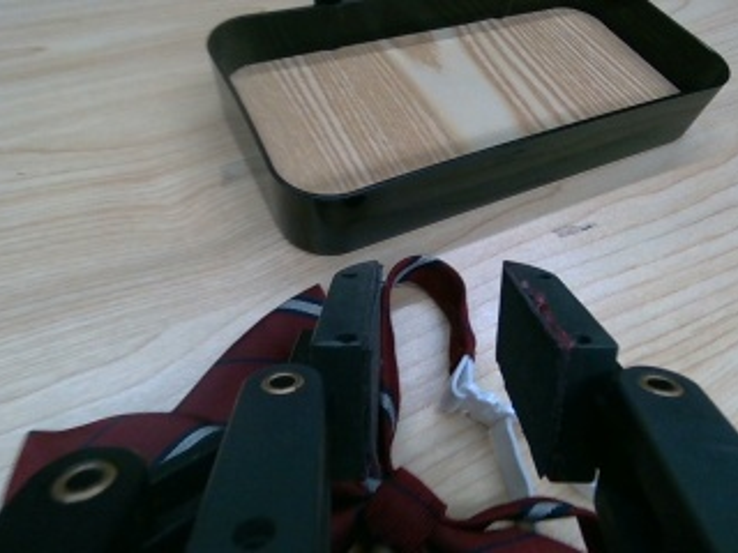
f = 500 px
Roughly how far is the white plastic clip @ (480, 404) from the dark red striped necktie @ (250, 346) in the actual scene?
[A] 1.2 in
[B] 5.4 in
[C] 2.5 in
[C] 2.5 in
Is it the case that point (690, 65) lies farther from the camera than the dark red striped necktie @ (250, 346)?
[A] No
[B] Yes
[B] Yes
Which object has the greater depth, the white plastic clip @ (480, 404) or point (319, 252)?
[A] the white plastic clip @ (480, 404)
[B] point (319, 252)
[B] point (319, 252)
Which of these is closer to the viewer: point (162, 418) or point (704, 164)?
[A] point (704, 164)
[B] point (162, 418)
[B] point (162, 418)
When you look at this picture and think about how far things are from the camera, which would you say is nearer, point (86, 247) or point (72, 123)?
[A] point (86, 247)
[B] point (72, 123)
[A] point (86, 247)
Depth to point (616, 208), please.
[A] 13.6 in
[B] 24.3 in
[C] 7.7 in
[D] 43.2 in
[C] 7.7 in
